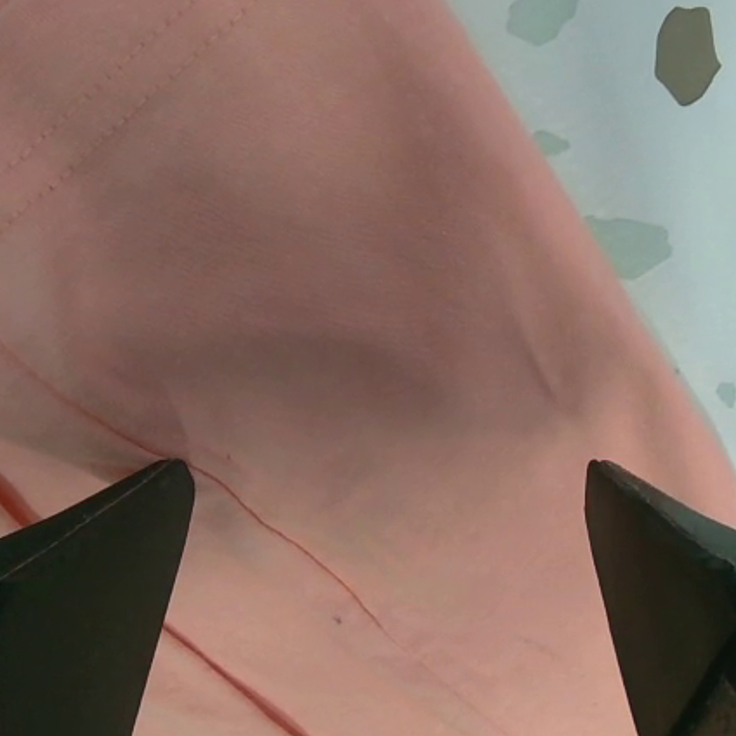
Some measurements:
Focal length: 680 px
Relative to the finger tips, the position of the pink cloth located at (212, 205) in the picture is higher.
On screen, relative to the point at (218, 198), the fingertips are lower.
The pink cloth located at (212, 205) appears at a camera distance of 13.6 centimetres.
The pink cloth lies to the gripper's left.
